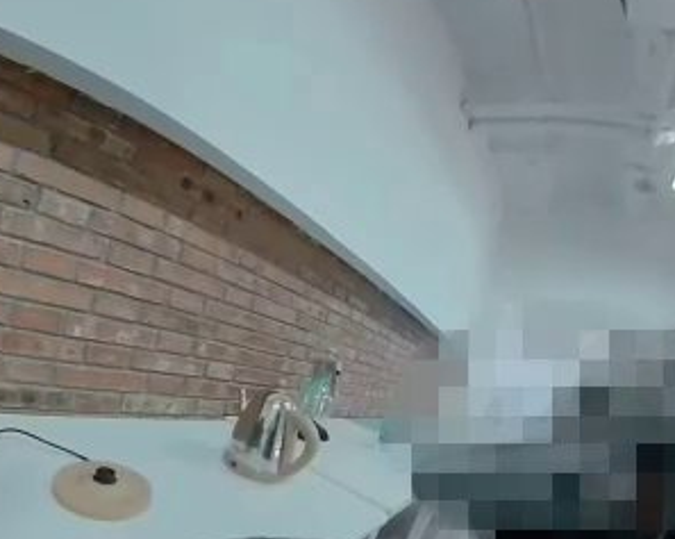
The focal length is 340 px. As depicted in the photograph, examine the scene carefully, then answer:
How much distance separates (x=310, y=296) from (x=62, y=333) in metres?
0.899

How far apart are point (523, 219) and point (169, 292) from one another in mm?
4103

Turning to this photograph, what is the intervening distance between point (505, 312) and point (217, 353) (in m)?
3.529

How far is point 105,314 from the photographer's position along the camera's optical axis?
67.4cm

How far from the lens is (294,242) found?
1238 mm

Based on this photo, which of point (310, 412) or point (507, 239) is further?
point (507, 239)

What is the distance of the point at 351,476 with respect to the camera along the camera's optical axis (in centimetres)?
82.6

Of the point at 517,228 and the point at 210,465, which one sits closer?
the point at 210,465

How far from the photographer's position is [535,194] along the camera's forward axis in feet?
11.901

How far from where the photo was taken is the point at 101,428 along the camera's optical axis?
1.914 feet

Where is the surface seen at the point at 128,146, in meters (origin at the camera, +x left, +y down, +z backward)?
(0.464, -0.312, -0.720)

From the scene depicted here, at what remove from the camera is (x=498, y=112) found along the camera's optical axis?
235.7 centimetres

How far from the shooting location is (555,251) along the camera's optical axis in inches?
148.11

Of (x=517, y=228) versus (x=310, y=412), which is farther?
(x=517, y=228)

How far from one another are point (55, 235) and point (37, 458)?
1.493ft

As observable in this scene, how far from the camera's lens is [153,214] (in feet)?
2.565

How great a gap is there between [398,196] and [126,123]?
45.85 inches

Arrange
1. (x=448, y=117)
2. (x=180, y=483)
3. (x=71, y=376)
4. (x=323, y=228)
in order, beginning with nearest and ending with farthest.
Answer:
(x=180, y=483) → (x=71, y=376) → (x=323, y=228) → (x=448, y=117)

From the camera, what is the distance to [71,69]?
506mm

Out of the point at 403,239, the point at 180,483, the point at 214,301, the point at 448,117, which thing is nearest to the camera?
the point at 180,483

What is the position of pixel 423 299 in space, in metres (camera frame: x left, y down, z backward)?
(-0.501, 0.160, -2.025)

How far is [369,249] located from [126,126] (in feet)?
3.141

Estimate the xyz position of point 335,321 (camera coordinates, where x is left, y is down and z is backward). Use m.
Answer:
(0.006, 0.226, -1.508)
